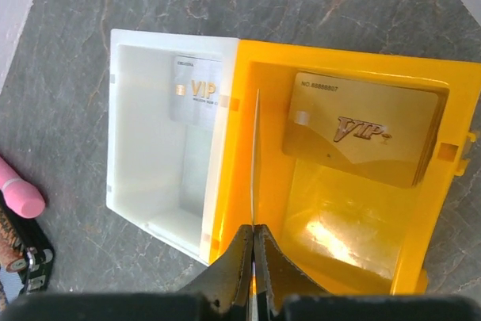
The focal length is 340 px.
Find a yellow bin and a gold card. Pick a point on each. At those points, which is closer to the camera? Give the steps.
Yellow bin: at (351, 221), depth ≈ 24.6 cm
Gold card: at (363, 124), depth ≈ 19.7 cm
Compare the depths: 19.7 < 24.6
Answer: gold card
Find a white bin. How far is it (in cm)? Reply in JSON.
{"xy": [171, 69], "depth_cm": 28.7}
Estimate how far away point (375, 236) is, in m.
0.237
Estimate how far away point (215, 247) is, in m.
0.220
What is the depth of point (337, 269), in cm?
25.8
